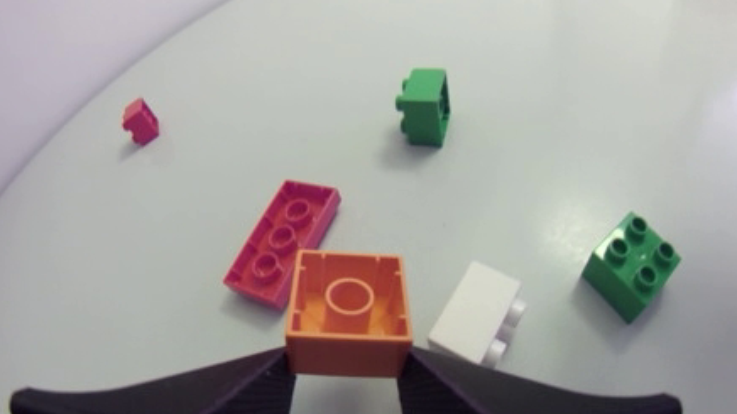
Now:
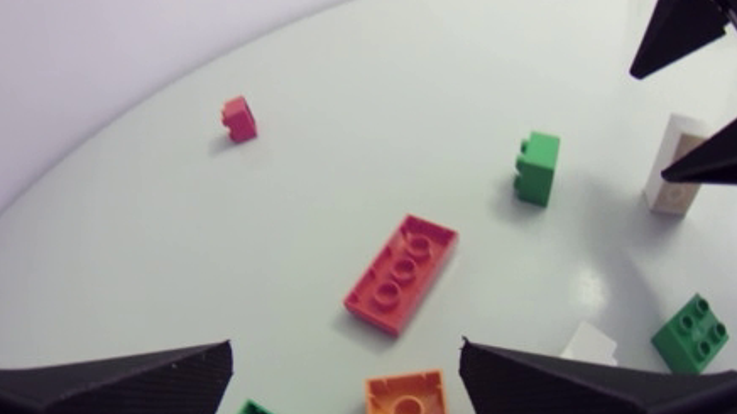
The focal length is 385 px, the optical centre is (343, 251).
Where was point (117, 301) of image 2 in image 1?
[47, 321]
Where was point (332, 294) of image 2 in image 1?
[220, 276]
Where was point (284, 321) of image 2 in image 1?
[180, 311]
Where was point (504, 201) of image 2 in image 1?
[394, 149]
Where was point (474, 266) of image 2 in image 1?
[359, 221]
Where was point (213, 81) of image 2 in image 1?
[118, 96]
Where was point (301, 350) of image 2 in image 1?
[195, 337]
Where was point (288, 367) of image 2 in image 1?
[185, 356]
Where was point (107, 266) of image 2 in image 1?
[38, 289]
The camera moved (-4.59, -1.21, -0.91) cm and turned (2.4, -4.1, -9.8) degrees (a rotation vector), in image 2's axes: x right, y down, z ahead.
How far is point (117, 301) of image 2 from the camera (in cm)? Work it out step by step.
Same point in image 1: (47, 321)
Lens distortion: too large to triangulate
Estimated depth ≈ 24.3 cm
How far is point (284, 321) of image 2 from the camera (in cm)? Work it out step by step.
Same point in image 1: (180, 311)
Lens distortion: too large to triangulate
Estimated depth ≈ 20.2 cm
